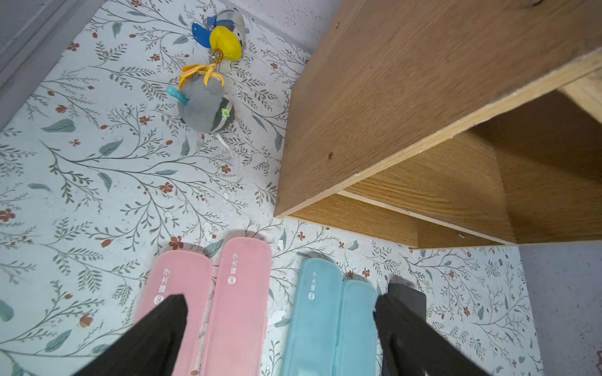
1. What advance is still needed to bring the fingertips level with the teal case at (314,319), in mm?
Roughly 140 mm
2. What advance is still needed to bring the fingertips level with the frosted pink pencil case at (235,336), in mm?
Roughly 105 mm
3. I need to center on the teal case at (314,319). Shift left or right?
Right
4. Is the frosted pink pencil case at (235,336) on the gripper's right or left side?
Left
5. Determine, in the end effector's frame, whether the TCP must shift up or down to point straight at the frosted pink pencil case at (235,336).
Down
